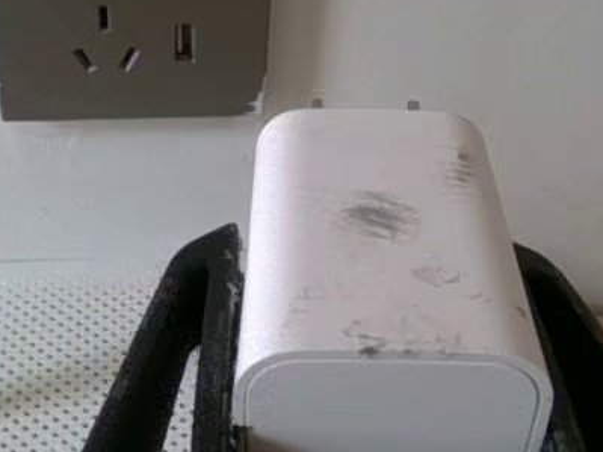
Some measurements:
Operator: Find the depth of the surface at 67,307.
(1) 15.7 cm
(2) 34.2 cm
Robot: (2) 34.2 cm
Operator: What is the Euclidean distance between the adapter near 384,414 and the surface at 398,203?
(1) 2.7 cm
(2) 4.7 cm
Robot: (1) 2.7 cm
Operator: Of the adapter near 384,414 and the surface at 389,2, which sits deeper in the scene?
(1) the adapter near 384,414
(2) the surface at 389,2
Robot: (2) the surface at 389,2
